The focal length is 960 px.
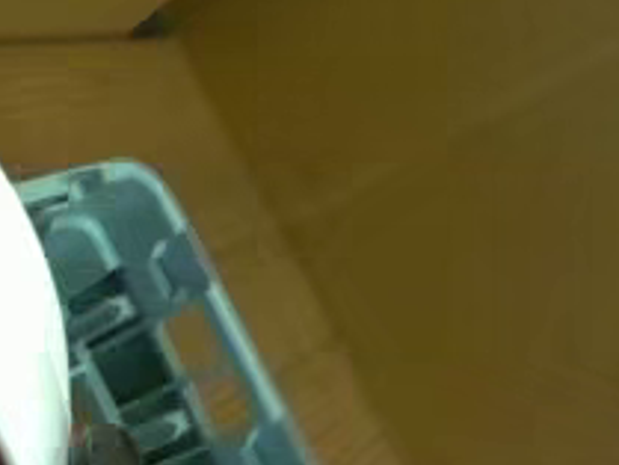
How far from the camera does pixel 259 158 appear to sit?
27.17 inches

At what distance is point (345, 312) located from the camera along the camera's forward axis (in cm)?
68.5

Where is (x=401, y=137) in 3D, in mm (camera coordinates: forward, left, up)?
(644, -55, 62)

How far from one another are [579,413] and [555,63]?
20.6 cm

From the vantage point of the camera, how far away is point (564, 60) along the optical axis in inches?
23.40

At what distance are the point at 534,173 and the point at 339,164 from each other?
0.12m

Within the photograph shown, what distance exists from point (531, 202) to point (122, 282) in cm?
28.4

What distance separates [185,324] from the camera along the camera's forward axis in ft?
1.45

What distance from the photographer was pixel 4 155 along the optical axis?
0.51m

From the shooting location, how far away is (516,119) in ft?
2.01

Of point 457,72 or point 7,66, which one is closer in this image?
point 7,66

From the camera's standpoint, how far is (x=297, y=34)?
65.6 cm

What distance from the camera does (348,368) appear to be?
683mm

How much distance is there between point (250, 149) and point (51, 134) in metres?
0.18

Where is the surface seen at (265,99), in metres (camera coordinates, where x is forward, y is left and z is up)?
(0.678, 0.032, 0.093)

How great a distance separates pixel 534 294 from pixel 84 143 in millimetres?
284

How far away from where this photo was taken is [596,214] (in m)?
0.61

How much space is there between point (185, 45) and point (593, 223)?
11.41 inches

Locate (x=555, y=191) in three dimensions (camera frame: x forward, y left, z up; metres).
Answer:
(0.614, -0.137, 0.026)
